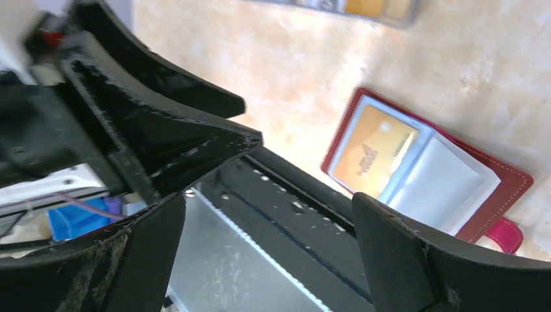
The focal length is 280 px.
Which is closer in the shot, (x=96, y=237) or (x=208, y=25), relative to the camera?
(x=96, y=237)

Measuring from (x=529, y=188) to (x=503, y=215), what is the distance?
2.9 cm

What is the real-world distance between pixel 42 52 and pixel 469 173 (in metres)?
0.29

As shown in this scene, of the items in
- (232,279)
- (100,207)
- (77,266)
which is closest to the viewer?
(77,266)

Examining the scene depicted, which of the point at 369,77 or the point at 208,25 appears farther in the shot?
the point at 208,25

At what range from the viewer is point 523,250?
218 millimetres

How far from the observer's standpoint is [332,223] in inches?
13.31

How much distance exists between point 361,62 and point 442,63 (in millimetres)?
71

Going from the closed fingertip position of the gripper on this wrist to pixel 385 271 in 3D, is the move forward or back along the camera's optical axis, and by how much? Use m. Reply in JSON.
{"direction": "back", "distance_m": 0.045}

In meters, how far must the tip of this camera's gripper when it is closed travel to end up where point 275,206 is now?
0.26

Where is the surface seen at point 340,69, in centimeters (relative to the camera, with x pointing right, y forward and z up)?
(6.7, 29.2, 9.2)

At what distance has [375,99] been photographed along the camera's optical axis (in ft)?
0.87

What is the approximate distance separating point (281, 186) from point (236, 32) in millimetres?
221

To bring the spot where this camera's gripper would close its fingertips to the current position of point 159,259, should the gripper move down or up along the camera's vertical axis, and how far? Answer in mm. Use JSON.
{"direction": "down", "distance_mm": 20}

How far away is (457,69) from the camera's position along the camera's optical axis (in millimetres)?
223

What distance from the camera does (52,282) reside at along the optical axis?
0.06 metres

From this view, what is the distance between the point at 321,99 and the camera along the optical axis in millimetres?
314

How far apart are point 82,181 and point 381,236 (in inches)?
15.89

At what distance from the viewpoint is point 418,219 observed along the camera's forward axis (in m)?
0.26

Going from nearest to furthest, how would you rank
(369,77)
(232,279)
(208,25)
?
(369,77), (208,25), (232,279)

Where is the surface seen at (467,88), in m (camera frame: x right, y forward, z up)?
(0.152, 0.221, 0.055)

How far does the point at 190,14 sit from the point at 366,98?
33.2 centimetres

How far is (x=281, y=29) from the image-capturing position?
1.089 feet

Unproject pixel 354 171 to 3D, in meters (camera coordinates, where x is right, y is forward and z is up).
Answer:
(0.082, 0.291, -0.014)

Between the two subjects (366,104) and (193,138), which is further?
(366,104)

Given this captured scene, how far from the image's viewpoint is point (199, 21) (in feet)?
1.43

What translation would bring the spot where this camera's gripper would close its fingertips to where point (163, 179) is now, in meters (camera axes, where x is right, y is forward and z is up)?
(-0.064, 0.021, 0.007)
